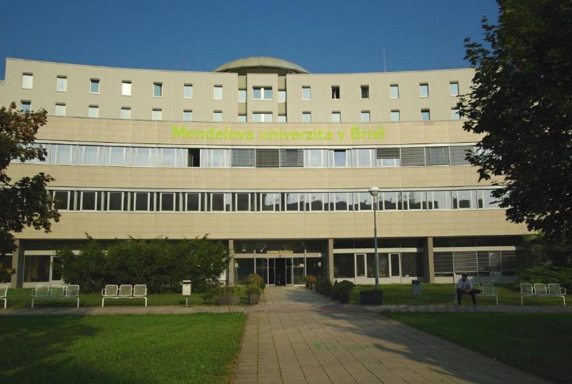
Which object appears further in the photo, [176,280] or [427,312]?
[176,280]

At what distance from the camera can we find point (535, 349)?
10515mm

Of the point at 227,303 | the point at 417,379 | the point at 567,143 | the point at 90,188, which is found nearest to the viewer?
the point at 417,379

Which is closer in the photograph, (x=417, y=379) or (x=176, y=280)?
(x=417, y=379)

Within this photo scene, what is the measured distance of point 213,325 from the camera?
599 inches

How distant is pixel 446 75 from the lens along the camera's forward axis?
49.5 metres

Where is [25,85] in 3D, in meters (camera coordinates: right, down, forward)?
(-22.93, -9.40, 47.17)

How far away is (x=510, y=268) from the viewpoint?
4148 centimetres

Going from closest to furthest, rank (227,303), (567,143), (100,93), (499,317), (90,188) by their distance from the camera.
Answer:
(567,143)
(499,317)
(227,303)
(90,188)
(100,93)

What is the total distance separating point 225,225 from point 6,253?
89.7 ft

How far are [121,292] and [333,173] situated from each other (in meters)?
21.9

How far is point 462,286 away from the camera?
70.3ft

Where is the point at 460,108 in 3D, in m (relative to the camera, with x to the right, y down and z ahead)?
(4.91, -2.36, 14.90)

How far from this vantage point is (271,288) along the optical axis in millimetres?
39488

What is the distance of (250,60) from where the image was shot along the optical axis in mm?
60885

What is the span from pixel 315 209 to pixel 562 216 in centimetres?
2967

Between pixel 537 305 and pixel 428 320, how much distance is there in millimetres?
7809

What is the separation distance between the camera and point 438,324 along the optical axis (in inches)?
590

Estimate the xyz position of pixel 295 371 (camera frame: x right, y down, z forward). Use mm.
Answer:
(153, 2950, 8753)

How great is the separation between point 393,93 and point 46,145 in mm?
30153

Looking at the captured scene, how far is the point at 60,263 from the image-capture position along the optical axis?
31004mm

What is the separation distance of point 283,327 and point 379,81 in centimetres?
3856

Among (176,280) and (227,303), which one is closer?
(227,303)
